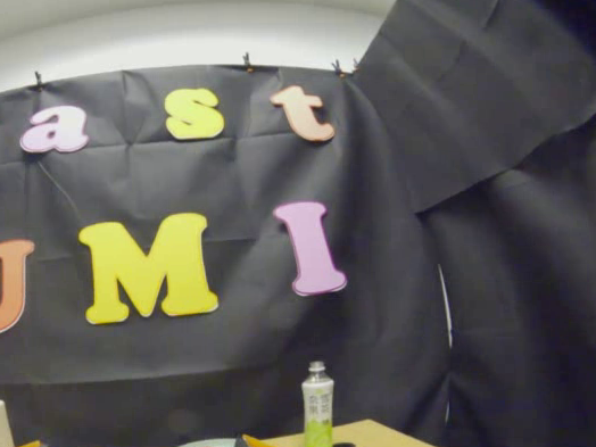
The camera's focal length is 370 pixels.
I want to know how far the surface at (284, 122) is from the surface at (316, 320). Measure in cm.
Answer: 74.6 centimetres
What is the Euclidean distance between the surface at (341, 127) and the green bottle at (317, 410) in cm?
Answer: 103.8 centimetres
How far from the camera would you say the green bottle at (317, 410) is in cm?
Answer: 59.6 centimetres
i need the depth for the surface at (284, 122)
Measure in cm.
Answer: 124.3 centimetres
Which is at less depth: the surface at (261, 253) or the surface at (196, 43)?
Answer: the surface at (261, 253)
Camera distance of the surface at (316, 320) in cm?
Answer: 97.4 centimetres
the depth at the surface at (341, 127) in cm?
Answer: 128.5 centimetres
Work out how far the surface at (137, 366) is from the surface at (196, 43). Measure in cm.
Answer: 145.8 centimetres
